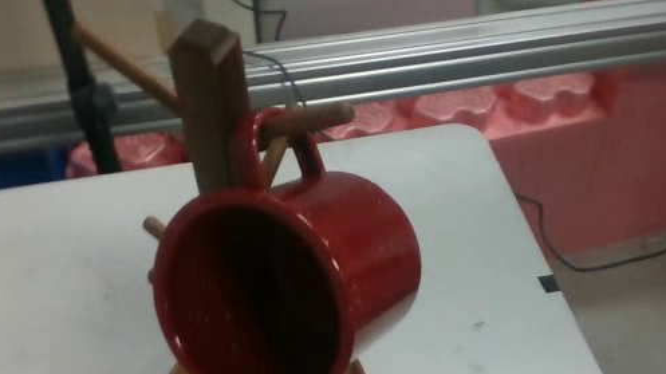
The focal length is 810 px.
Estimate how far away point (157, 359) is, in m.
0.620
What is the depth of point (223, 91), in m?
0.337
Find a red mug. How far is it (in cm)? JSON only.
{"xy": [278, 282], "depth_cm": 43.1}
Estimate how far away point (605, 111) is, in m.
1.226
